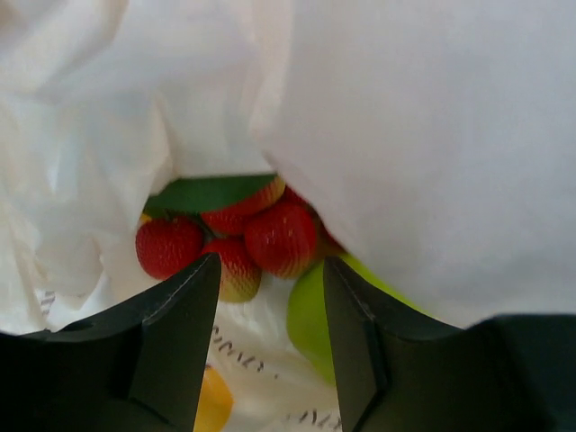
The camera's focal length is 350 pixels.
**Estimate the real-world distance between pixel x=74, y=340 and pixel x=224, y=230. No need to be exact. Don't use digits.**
Fourteen centimetres.

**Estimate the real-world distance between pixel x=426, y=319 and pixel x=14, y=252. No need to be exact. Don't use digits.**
Twenty-five centimetres.

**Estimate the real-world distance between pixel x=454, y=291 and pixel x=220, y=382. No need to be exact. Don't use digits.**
Fifteen centimetres.

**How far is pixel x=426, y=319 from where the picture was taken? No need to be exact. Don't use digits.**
Eight centimetres.

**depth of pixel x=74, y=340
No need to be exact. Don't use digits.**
Five centimetres.

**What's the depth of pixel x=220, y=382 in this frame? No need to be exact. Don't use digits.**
Twenty-one centimetres.

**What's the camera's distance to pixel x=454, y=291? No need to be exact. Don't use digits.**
Twenty-one centimetres.

